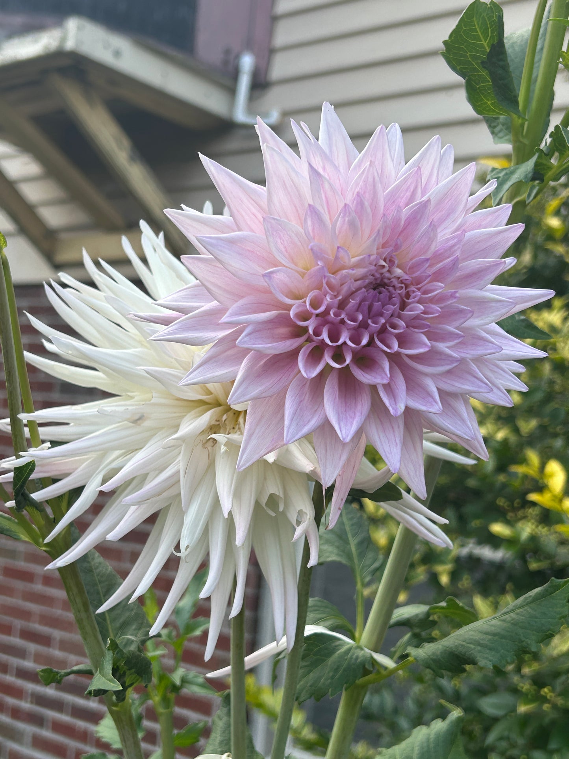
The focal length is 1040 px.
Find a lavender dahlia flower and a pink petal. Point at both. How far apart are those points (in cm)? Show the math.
Lavender dahlia flower: pixel (354, 301), depth: about 43.0 cm
Pink petal: pixel (346, 481), depth: about 42.9 cm
Gap in the image plane: about 7.5 cm
Depth gap = 43.0 - 42.9 = 0.1 cm
Distance = sqrt(gap in the image plane^2 + depth gap^2) = sqrt(7.5^2 + 0.1^2) = 7.5 cm
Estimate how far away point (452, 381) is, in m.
0.42
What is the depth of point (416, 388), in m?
0.42
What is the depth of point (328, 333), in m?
0.44
